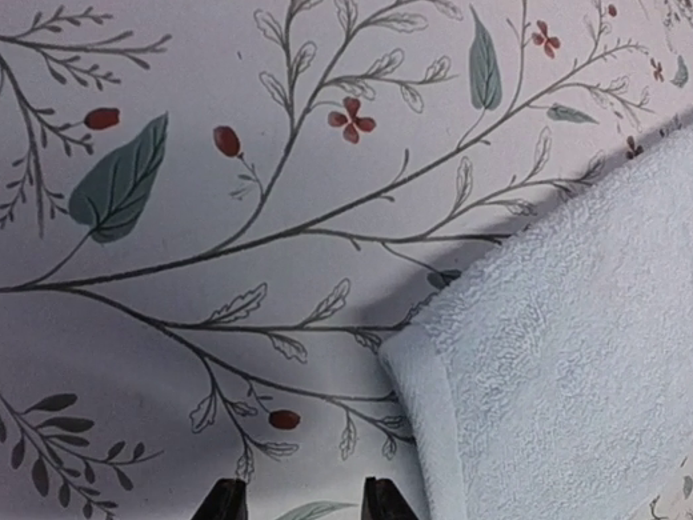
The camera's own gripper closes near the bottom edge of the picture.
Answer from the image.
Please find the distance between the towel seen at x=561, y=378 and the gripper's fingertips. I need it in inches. 4.1 inches in a straight line.
